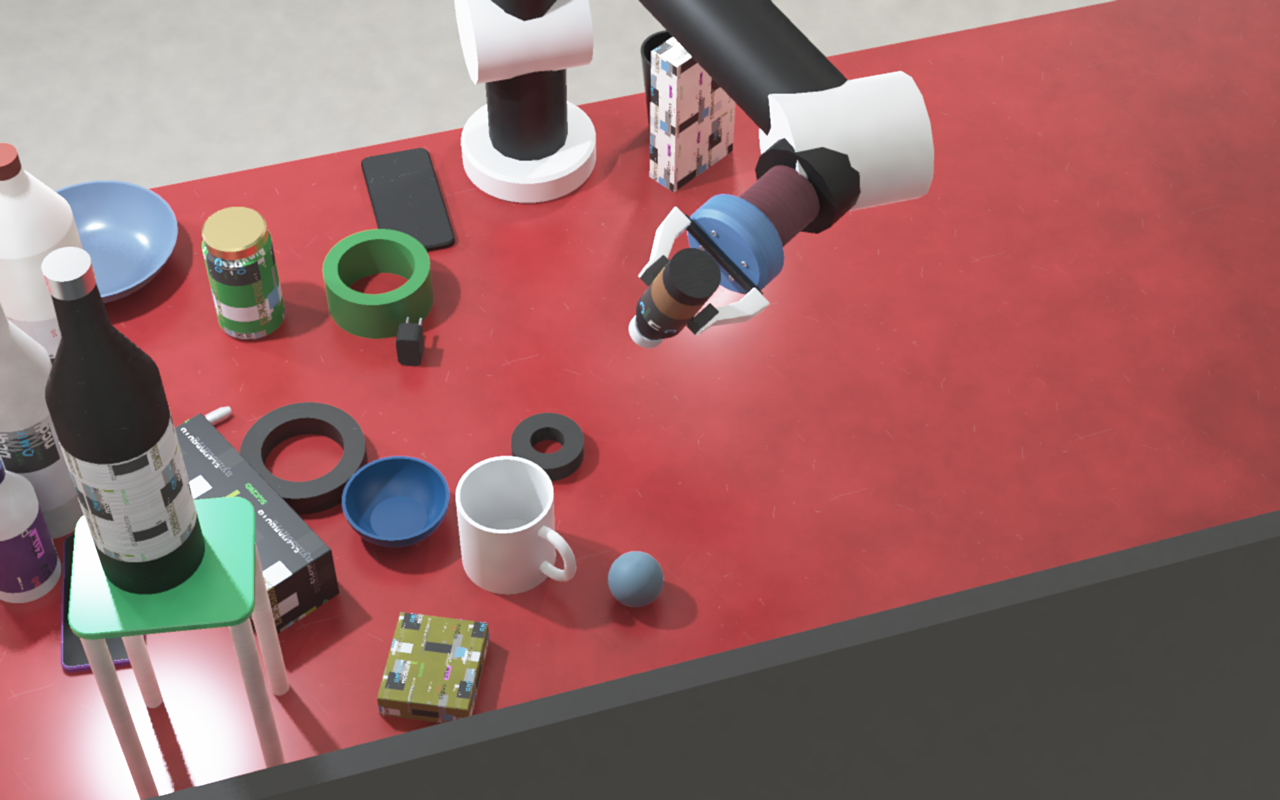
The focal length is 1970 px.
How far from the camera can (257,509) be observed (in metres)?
1.711

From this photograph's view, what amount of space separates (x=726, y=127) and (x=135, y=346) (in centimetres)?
91.7

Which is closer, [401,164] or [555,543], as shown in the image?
[555,543]

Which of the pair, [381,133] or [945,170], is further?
[381,133]

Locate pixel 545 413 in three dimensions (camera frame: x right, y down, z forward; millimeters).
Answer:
(-88, 13, 1846)

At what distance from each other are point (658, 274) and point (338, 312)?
50.4cm

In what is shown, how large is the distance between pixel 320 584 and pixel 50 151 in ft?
6.582

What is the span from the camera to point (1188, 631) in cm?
140.2

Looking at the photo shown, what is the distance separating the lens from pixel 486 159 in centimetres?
205.1

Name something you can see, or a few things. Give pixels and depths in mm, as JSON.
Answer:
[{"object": "mug", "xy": [509, 507], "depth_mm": 1771}, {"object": "box", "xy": [433, 668], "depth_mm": 1652}]

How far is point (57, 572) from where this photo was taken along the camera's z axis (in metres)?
1.737

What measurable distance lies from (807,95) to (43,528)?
74.6 cm

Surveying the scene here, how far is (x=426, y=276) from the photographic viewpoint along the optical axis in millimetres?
1921

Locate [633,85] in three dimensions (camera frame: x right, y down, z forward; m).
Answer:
(-0.012, -0.572, 3.590)

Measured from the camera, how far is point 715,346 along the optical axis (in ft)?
6.328

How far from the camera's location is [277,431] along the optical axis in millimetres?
1831

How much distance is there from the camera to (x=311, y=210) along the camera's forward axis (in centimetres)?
205.0

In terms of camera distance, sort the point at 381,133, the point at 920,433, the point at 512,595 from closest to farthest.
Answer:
the point at 512,595
the point at 920,433
the point at 381,133
